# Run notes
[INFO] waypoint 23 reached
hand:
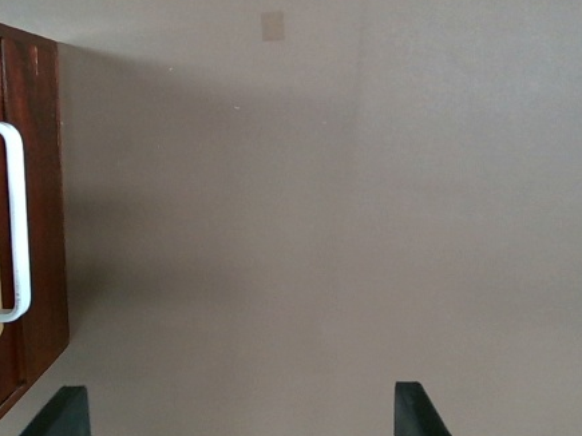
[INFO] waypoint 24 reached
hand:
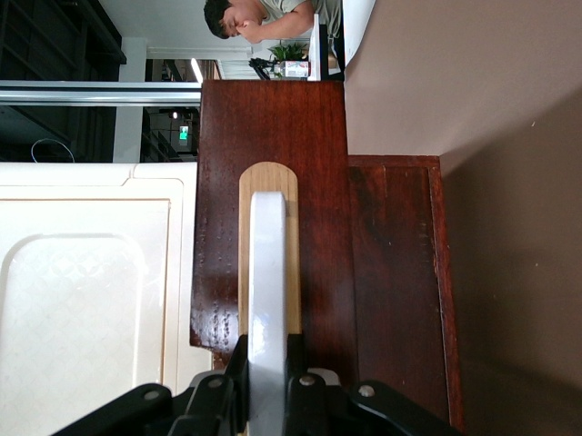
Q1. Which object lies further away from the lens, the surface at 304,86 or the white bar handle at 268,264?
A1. It's the surface at 304,86.

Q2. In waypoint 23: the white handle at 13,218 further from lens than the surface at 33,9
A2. No

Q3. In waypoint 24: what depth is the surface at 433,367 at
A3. Around 29.6cm.

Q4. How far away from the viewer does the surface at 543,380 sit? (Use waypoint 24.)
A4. Roughly 19.6cm.

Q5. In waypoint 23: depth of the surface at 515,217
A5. Approximately 58.4cm.

